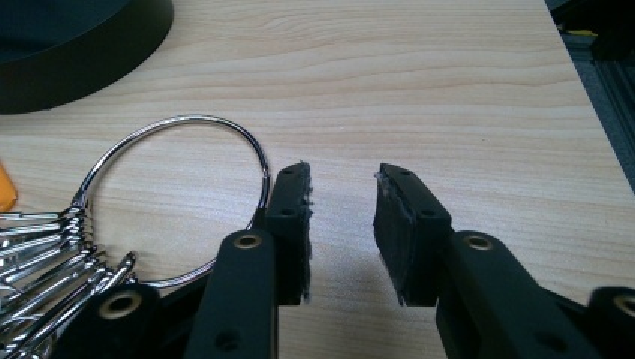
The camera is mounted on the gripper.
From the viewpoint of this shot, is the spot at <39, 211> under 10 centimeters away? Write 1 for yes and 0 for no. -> 0
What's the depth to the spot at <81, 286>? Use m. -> 0.118 meters
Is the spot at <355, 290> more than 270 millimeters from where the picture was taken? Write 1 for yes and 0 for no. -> 0
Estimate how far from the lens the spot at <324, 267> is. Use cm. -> 12.2 centimeters
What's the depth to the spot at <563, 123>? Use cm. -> 15.2 centimeters
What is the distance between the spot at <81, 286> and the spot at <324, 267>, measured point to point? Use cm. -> 8.9 centimeters
